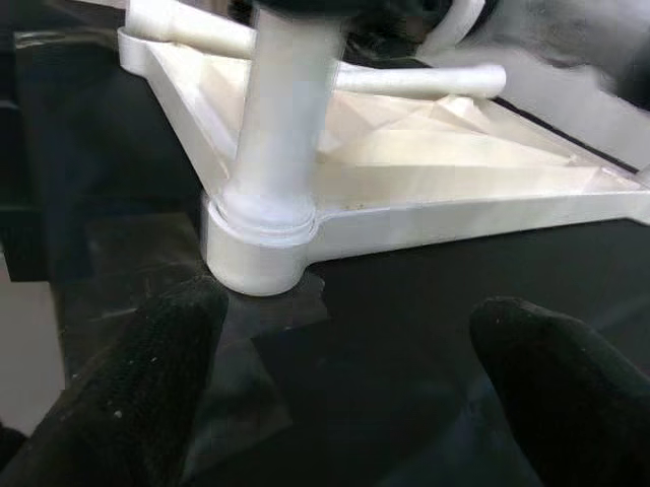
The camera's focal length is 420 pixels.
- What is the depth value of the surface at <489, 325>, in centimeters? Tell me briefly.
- The surface at <489, 325> is at a depth of 9.3 cm.
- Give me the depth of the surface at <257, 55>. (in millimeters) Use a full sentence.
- The estimated depth of the surface at <257, 55> from the camera is 156 mm.
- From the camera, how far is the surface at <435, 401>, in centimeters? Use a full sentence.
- The surface at <435, 401> appears at a camera distance of 18.7 cm.
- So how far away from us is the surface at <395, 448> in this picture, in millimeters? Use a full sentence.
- In camera coordinates, the surface at <395, 448> has a depth of 164 mm.
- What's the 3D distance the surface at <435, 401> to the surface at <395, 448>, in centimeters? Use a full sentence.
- The actual distance between the surface at <435, 401> and the surface at <395, 448> is close to 3.3 cm.
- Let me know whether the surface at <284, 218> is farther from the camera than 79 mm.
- yes
